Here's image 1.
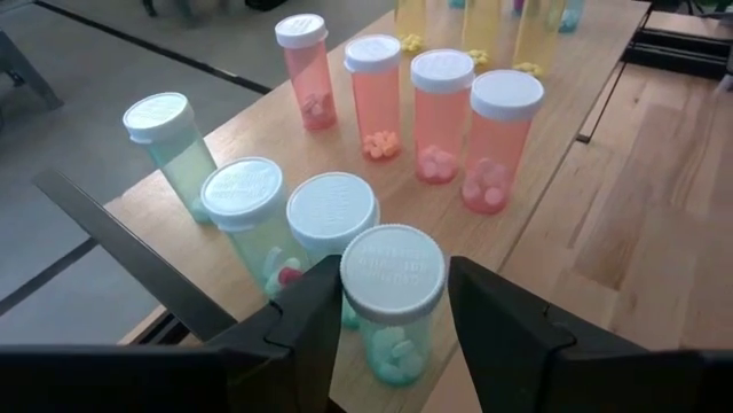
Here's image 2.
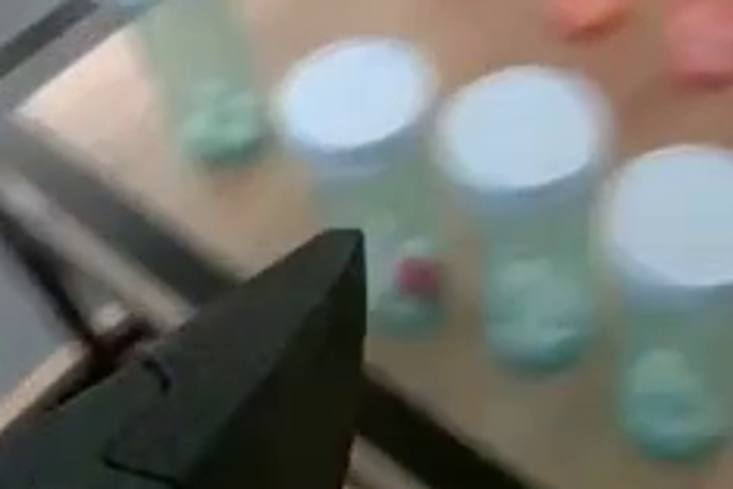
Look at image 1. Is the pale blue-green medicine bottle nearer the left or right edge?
left

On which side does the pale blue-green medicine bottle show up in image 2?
right

